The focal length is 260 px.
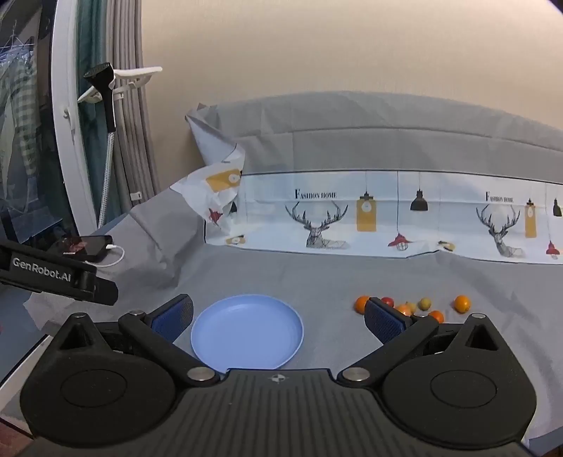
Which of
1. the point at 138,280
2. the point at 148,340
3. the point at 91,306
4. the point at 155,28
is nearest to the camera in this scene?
the point at 148,340

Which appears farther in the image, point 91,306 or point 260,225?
point 260,225

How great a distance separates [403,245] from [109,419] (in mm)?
741

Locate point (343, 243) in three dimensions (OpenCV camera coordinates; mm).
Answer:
(181, 22, 725)

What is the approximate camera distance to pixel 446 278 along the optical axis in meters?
0.527

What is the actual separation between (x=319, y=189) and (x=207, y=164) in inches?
14.37

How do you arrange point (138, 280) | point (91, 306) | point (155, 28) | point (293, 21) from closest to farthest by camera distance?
point (91, 306)
point (138, 280)
point (293, 21)
point (155, 28)

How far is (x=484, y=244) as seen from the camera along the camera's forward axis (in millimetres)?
615

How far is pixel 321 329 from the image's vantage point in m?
0.456

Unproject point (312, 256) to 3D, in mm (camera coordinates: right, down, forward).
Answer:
(86, 54, 685)

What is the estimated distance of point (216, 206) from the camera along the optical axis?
773 millimetres

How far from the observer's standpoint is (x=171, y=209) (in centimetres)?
61.1

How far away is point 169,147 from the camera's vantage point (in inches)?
42.33

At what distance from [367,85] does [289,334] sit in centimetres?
79.8

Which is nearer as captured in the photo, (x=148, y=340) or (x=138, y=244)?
(x=148, y=340)

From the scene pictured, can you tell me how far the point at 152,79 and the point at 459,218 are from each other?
1.336m

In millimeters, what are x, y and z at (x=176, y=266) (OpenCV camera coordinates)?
(-239, 72, 577)

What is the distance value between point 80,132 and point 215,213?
775mm

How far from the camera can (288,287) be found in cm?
57.8

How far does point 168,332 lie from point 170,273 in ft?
1.628

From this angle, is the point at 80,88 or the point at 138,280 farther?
the point at 80,88

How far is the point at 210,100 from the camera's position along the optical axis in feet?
3.054

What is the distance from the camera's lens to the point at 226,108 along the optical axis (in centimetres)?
80.1
